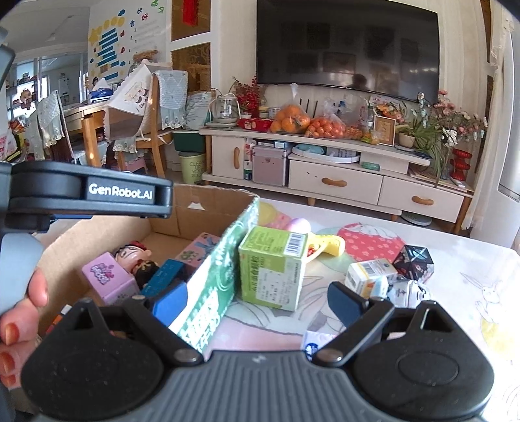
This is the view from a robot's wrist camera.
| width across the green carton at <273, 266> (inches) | 2.6 |
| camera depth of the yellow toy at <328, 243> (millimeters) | 349 |
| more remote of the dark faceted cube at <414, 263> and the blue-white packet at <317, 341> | dark faceted cube |
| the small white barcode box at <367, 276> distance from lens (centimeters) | 26.8 |
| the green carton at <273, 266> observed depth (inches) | 9.4 |
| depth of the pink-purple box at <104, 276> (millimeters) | 212 |
